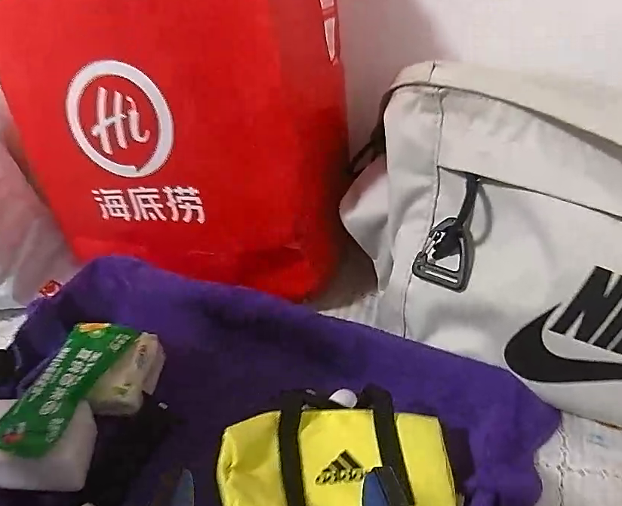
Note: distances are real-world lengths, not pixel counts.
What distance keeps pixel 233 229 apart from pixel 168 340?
95mm

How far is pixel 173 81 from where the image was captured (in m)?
0.250

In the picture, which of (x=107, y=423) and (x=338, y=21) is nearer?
(x=107, y=423)

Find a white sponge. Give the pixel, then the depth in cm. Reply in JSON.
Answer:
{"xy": [19, 466], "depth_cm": 19.8}

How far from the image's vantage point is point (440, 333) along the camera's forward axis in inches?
10.29

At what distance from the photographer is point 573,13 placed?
0.278 m

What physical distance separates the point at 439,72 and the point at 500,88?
35 millimetres

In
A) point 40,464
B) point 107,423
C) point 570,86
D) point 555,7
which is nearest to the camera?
point 40,464

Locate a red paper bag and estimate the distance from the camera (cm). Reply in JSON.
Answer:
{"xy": [178, 110], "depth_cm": 26.0}

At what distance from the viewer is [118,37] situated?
23.9 cm

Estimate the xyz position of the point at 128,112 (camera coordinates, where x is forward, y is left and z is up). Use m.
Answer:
(0.269, 0.111, 0.093)

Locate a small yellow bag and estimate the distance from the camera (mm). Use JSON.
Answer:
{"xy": [329, 458], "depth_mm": 201}

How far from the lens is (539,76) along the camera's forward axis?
23.5cm

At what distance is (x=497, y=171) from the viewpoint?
0.232 metres

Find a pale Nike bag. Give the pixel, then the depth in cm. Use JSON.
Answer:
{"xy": [608, 269], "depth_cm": 20.8}

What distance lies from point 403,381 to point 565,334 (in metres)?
0.098

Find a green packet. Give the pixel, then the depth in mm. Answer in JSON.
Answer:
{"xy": [57, 390], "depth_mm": 243}

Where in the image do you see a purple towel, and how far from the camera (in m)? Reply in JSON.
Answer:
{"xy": [238, 359], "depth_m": 0.299}

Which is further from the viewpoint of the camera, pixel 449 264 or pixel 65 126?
pixel 65 126

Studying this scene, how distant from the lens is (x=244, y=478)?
0.586 feet

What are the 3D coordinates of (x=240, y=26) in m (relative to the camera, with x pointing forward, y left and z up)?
(0.223, 0.034, 0.122)

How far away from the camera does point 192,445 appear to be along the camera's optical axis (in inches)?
9.77

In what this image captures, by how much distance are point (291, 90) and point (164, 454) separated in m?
0.223
